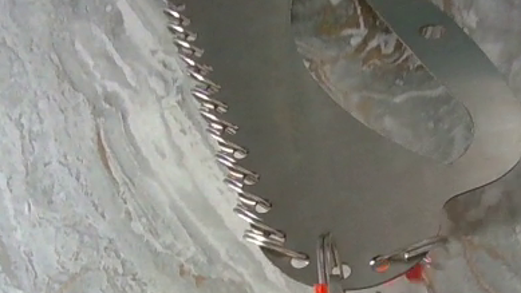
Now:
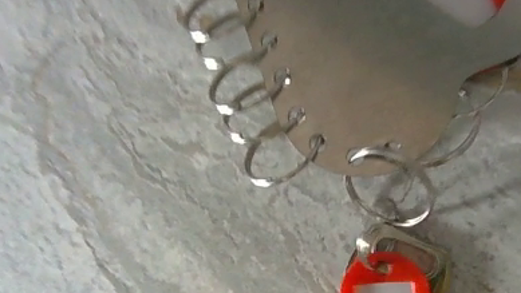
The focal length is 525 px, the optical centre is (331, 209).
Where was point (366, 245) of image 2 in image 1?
out of view
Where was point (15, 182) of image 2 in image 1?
out of view
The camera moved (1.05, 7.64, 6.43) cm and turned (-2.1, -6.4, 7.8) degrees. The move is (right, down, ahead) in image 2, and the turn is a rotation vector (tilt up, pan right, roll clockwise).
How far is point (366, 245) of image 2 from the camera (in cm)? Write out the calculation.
Same point in image 1: out of view, so can't triangulate
Estimated depth ≈ 13.3 cm
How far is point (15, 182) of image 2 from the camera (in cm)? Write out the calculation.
Same point in image 1: out of view, so can't triangulate
Estimated depth ≈ 15.9 cm
